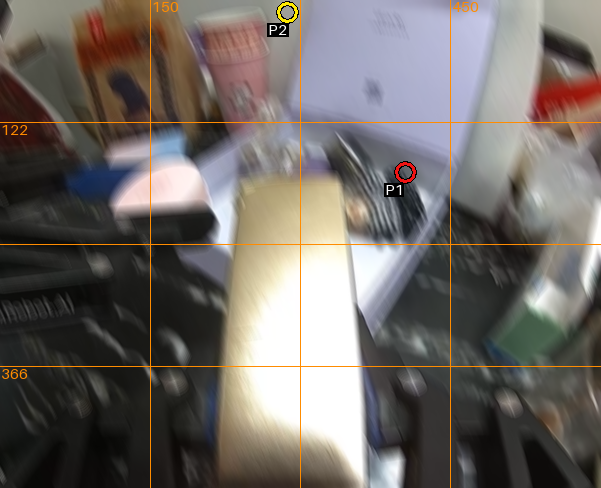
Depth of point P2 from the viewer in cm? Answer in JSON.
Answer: {"result_cm": 36.7}
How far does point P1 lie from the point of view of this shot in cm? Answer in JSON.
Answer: {"result_cm": 36.4}
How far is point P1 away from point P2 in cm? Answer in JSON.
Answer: {"result_cm": 26.8}
